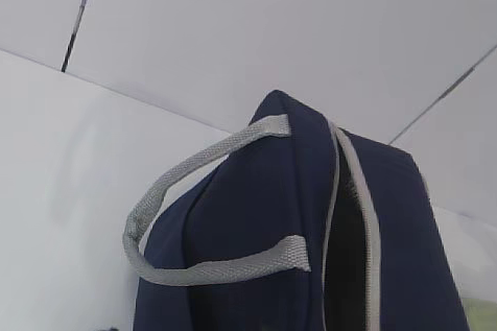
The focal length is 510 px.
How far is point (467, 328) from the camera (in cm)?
28.9
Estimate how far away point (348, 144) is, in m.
0.317
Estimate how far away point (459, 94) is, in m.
0.570
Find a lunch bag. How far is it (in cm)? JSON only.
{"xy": [262, 311], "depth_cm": 27.4}
